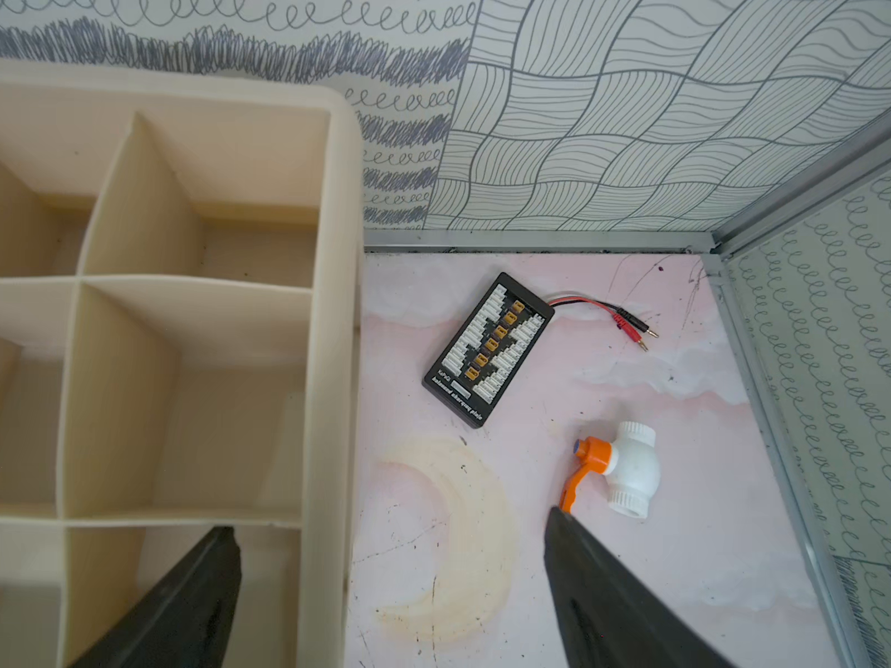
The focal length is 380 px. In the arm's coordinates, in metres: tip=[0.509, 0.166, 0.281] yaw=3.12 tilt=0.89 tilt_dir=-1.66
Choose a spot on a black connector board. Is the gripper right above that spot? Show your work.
Black connector board: at (488, 350)
Where the gripper would land: (368, 519)
Error right in the picture ≈ 0.113 m
Error up in the picture ≈ 0.141 m
Picture right, in the arm's axes = (cos(yaw), sin(yaw)) = (cos(3.12), sin(3.12)) = (-1.000, 0.022)
Picture up, in the arm's axes = (-sin(yaw), cos(yaw)) = (-0.022, -1.000)
Move = error right × picture right + error up × picture up = 0.113 × (-1.000, 0.022) + 0.141 × (-0.022, -1.000) = (-0.116, -0.139) m
New position = tip + move = (0.509, 0.166) + (-0.116, -0.139) = (0.393, 0.027) m
Length of the move = √((-0.116)² + (-0.139)²) = 0.181 m
Lined up (within 0.02 m)? 0.181 ≥ 0.02, so no
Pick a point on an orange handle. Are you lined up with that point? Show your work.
Orange handle: at (595, 453)
Where the gripper would land: (368, 519)
Error right in the picture ≈ 0.202 m
Error up in the picture ≈ 0.050 m
Picture right, in the arm's axes = (cos(yaw), sin(yaw)) = (cos(3.12), sin(3.12)) = (-1.000, 0.022)
Picture up, in the arm's axes = (-sin(yaw), cos(yaw)) = (-0.022, -1.000)
Move = error right × picture right + error up × picture up = 0.202 × (-1.000, 0.022) + 0.050 × (-0.022, -1.000) = (-0.203, -0.046) m
New position = tip + move = (0.509, 0.166) + (-0.203, -0.046) = (0.306, 0.120) m
Length of the move = √((-0.203)² + (-0.046)²) = 0.208 m
Lined up (within 0.02 m)? 0.208 ≥ 0.02, so no
